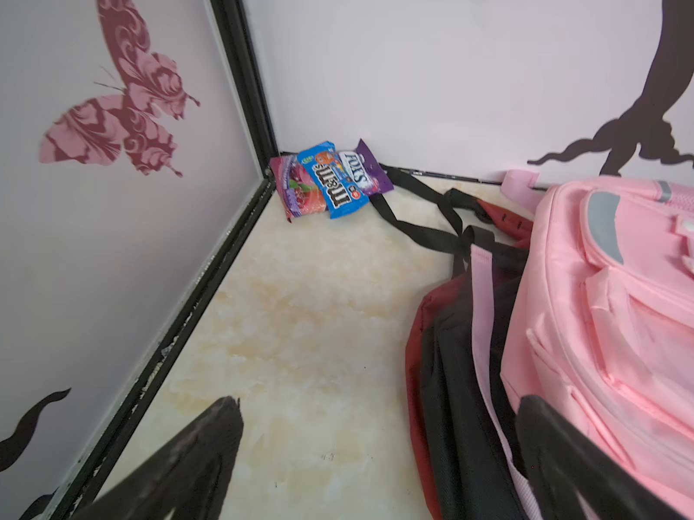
foreground pick, the surface at column 489, row 16 vs the surface at column 315, row 404: surface at column 315, row 404
true distance the surface at column 240, row 277 to the surface at column 690, row 90 (cm): 64.3
the surface at column 142, row 18 observed depth (cm): 29.6
more distant of the surface at column 690, row 90 / the surface at column 604, row 383: surface at column 690, row 90
direct distance the surface at column 480, row 66–the surface at column 489, row 16 (cm): 5.4
est. distance the surface at column 315, row 404 to the surface at column 604, row 383 (cm): 22.4
camera-to-surface at column 240, row 277 distance (cm): 37.8
depth of the surface at column 480, row 66 (cm): 39.0
